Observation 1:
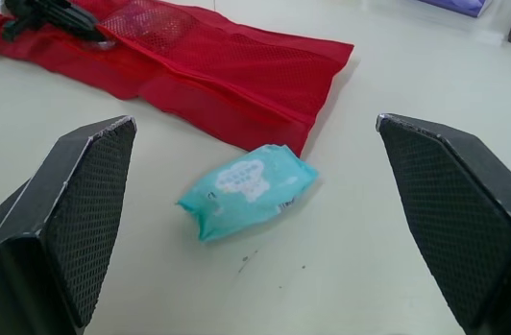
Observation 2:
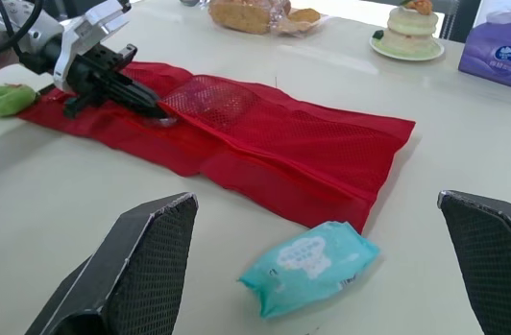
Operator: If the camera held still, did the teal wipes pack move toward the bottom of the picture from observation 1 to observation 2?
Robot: Yes.
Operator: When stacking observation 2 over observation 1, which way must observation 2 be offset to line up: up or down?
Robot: Up.
